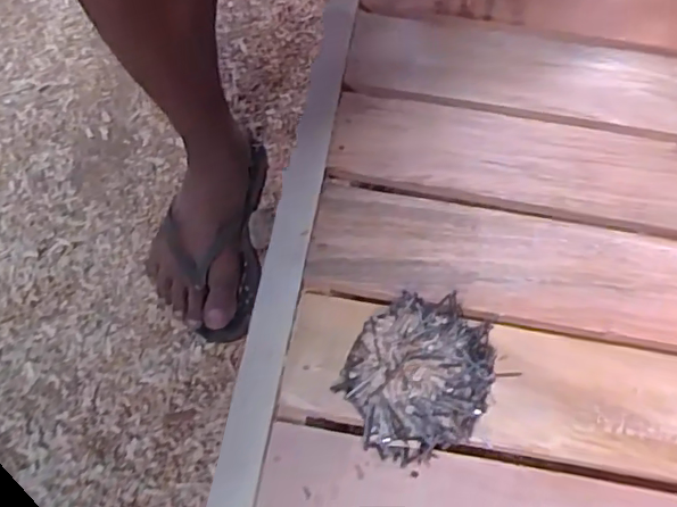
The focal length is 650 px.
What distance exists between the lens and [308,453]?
13.46 inches

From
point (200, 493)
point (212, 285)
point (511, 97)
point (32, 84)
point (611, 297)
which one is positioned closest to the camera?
point (611, 297)

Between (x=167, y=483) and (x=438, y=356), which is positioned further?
(x=167, y=483)

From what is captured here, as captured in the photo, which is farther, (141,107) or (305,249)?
(141,107)

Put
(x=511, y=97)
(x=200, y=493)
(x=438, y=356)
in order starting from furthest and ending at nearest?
(x=200, y=493)
(x=511, y=97)
(x=438, y=356)

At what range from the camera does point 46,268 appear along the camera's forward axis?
0.72 m

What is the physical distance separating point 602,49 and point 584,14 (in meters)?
0.03

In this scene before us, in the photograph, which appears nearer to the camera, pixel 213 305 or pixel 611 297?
pixel 611 297

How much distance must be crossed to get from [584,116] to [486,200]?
99 mm

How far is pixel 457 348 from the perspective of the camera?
33.7 cm

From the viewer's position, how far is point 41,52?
0.87 m

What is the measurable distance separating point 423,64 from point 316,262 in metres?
0.17

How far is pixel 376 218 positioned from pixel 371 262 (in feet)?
0.10

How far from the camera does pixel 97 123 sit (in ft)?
2.75

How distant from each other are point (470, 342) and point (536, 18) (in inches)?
10.56

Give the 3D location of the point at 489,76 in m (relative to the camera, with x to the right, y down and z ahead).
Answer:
(0.107, -0.126, 0.459)

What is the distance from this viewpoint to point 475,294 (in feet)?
1.27

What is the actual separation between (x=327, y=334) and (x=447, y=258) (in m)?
0.09

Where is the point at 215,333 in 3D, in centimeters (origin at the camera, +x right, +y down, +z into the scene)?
(-13.7, 9.0, 73.0)

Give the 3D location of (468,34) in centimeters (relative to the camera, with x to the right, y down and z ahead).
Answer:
(9.5, -16.0, 47.2)

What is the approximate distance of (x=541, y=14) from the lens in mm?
477

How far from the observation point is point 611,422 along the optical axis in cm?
35.4

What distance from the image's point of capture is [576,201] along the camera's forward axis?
41.1 cm
